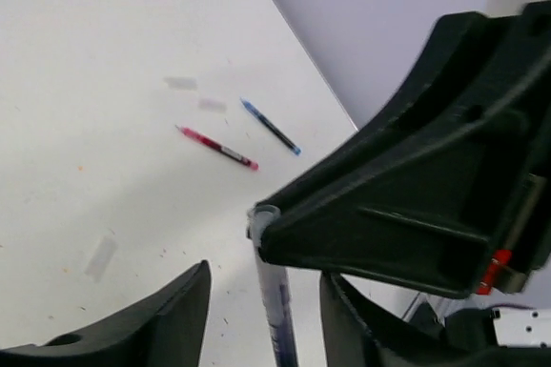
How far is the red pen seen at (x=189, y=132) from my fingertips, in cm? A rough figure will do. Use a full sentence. The red pen seen at (x=189, y=132) is located 38 centimeters from the end effector's fingertips.
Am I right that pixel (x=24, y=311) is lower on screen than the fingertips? Yes.
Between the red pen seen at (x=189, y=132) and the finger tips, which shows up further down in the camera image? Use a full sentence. The finger tips are further down in the camera image.
